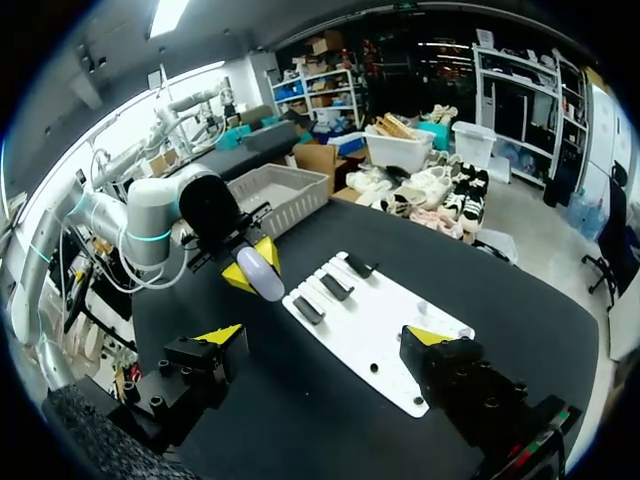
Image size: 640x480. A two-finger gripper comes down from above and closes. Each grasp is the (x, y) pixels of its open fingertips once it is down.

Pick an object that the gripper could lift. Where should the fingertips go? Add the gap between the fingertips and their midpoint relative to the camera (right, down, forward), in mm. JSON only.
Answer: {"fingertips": [[301, 324], [320, 307]], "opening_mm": 42, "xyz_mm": [-21, 105, 329]}

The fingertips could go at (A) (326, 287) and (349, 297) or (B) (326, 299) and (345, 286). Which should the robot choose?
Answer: B

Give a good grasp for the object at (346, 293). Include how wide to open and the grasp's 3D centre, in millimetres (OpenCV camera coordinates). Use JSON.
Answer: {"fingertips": [[328, 300], [346, 284]], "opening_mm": 42, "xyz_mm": [22, 70, 351]}

